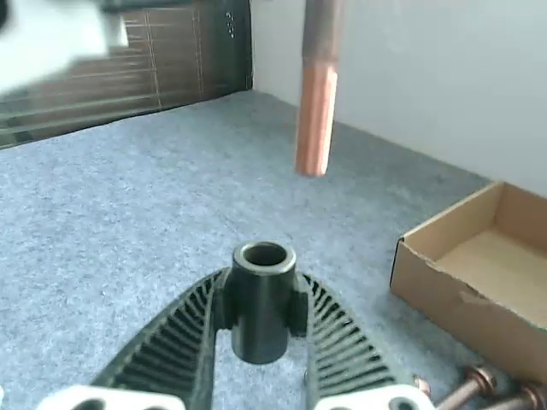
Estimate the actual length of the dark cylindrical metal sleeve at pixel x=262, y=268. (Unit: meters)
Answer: About 0.038 m.
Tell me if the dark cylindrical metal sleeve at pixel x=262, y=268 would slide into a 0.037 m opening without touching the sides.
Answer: Yep.
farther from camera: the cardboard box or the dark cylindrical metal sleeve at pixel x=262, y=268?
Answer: The cardboard box sits farther back.
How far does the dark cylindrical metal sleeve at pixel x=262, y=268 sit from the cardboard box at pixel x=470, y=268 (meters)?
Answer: Just about 0.281 m.
